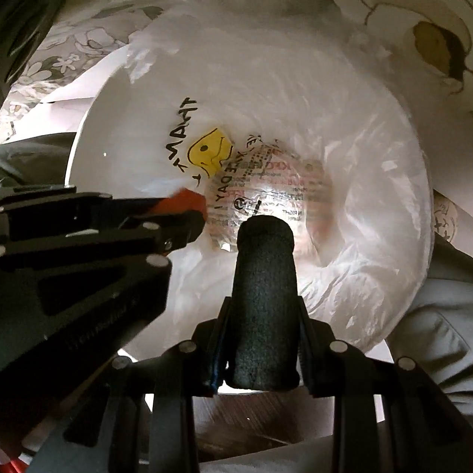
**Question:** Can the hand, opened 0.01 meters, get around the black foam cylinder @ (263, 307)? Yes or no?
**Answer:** no

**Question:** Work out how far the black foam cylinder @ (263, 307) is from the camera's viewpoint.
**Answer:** 92 millimeters

